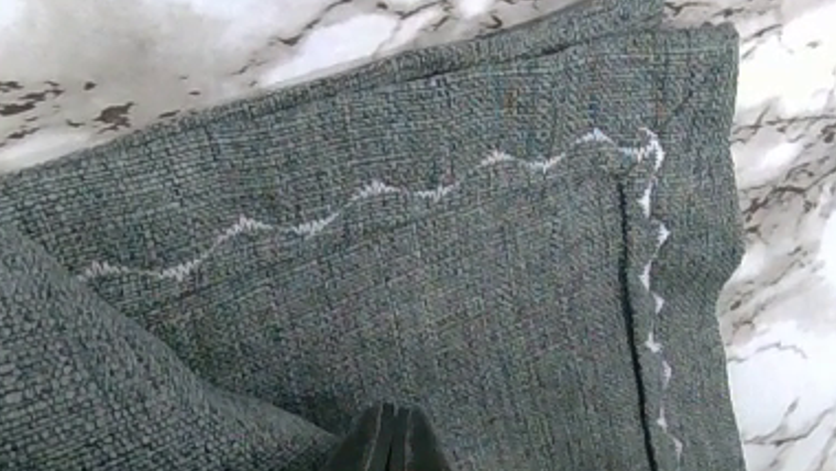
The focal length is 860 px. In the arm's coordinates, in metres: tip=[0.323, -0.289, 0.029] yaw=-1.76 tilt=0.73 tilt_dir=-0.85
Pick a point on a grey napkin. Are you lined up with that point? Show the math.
Grey napkin: pixel (89, 359)
Going straight down, the gripper lands at: (367, 407)
Gap right in the image ≈ -0.048 m
Gap up in the image ≈ 0.022 m
Image right, in the arm's axes = (cos(yaw), sin(yaw)) = (cos(-1.76), sin(-1.76)) = (-0.188, -0.982)
Image up, in the arm's axes = (-sin(yaw), cos(yaw)) = (0.982, -0.188)
Move = gap right × image right + gap up × image up = -0.048 × (-0.188, -0.982) + 0.022 × (0.982, -0.188) = (0.031, 0.043) m
Goal = tip + move = (0.323, -0.289) + (0.031, 0.043) = (0.354, -0.246) m
Length of the move = √(0.031² + 0.043²) = 0.053 m
Lined up (within 0.02 m)? 0.053 ≥ 0.02, so no
